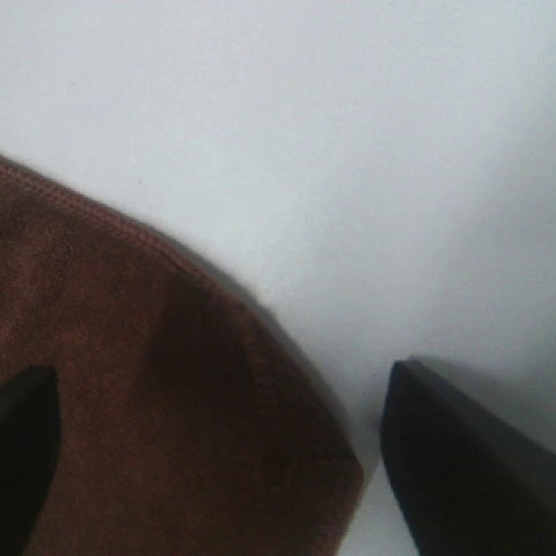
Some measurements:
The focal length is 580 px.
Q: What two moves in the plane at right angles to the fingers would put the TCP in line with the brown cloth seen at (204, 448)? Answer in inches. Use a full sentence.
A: Aiming the tool tip at the brown cloth seen at (204, 448) without moving forward requires 0.2 inches left and 0.8 inches down.
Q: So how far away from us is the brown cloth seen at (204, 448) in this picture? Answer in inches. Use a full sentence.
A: Relative to the camera, the brown cloth seen at (204, 448) sits at a depth of 5.4 inches.
